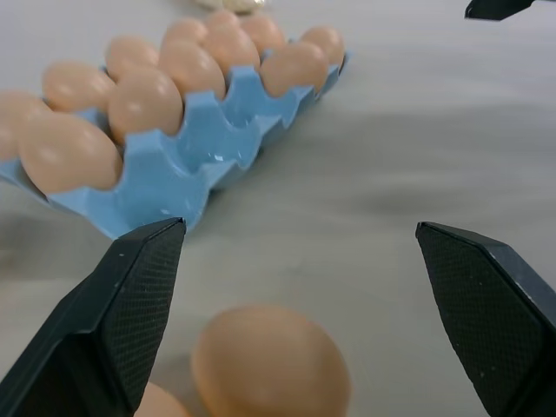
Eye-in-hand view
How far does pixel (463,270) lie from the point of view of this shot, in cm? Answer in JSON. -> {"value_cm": 7.8}
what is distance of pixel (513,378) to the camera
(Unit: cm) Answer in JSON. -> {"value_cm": 6.2}
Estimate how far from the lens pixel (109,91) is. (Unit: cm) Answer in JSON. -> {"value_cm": 21.3}
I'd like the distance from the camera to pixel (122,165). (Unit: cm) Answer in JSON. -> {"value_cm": 17.4}
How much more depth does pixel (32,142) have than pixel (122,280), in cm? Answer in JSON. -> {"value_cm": 9.3}
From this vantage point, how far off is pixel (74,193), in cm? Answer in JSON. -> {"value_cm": 15.7}
